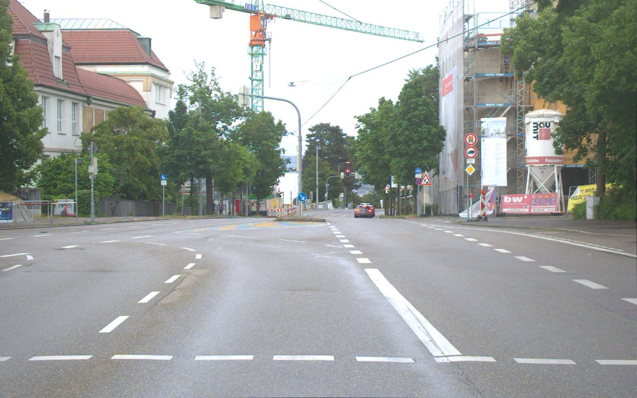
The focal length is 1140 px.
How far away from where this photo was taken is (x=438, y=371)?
30.6ft

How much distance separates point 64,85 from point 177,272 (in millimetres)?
62740

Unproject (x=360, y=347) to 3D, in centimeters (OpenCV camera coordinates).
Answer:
(42, 142, 1066)

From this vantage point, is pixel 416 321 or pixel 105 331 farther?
pixel 416 321

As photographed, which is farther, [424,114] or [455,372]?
[424,114]

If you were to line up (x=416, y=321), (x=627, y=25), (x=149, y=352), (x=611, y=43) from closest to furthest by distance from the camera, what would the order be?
(x=149, y=352) < (x=416, y=321) < (x=611, y=43) < (x=627, y=25)

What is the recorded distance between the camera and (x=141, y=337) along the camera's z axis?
1143 cm

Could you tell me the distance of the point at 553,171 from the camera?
70.9m

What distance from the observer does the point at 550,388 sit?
866 centimetres

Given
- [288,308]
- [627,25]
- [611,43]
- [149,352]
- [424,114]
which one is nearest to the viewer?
[149,352]

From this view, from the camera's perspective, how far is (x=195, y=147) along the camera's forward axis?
77807 millimetres

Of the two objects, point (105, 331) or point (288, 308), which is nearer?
point (105, 331)

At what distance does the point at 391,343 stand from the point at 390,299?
14.3 feet

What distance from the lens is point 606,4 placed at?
41.2m

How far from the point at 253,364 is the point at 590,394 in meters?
2.74

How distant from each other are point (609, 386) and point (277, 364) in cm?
270

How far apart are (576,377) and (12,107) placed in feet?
176

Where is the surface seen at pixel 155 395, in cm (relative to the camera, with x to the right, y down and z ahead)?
(-115, 143, 813)

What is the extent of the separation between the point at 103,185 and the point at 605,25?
36035 mm

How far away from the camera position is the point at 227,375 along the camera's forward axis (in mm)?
9120

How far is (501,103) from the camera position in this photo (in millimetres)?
75253

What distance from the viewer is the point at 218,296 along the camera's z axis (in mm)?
15453

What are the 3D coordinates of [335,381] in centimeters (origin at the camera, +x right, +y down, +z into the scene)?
(15, 144, 886)
